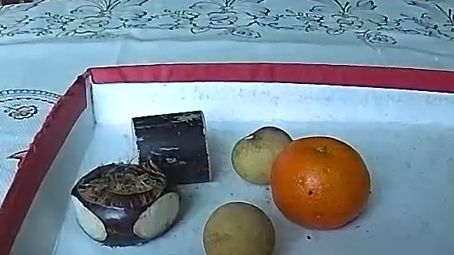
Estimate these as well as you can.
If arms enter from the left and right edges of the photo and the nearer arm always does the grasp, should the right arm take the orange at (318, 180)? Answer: yes
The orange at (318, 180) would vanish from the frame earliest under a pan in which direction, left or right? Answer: left
